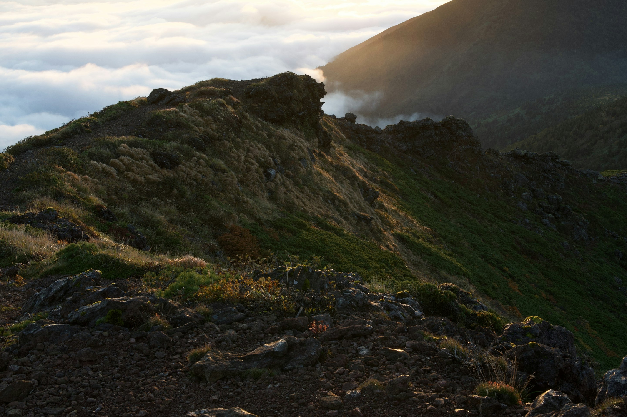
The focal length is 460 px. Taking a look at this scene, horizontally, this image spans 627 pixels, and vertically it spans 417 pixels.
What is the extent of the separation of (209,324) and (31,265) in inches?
282

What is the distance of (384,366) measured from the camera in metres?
8.24

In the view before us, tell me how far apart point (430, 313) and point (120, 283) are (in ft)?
26.8

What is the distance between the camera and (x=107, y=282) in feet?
39.0

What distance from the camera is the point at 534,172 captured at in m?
67.1

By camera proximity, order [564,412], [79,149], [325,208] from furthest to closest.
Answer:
[325,208], [79,149], [564,412]

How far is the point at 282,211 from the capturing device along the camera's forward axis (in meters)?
28.7

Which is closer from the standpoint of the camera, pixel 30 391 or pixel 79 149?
pixel 30 391

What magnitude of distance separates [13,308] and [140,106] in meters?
28.9

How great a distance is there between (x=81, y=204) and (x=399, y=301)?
14.2m

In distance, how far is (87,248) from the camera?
1375cm

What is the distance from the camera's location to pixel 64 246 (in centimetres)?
1454

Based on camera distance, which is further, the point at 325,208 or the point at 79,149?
the point at 325,208

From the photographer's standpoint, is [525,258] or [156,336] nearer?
[156,336]

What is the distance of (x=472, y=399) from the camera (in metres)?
7.09

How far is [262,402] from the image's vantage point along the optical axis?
7.36m

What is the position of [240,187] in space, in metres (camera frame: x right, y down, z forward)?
(-4.44, -1.32, 28.15)

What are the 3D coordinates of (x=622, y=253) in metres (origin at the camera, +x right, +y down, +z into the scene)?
(39.74, 5.73, 57.43)

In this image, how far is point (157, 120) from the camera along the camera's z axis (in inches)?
1249

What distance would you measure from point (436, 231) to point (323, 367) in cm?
3505

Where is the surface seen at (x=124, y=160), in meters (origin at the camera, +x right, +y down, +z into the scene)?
(-9.98, -2.56, 24.76)

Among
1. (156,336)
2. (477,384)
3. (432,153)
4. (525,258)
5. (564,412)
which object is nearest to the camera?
(564,412)

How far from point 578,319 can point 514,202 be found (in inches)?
1012
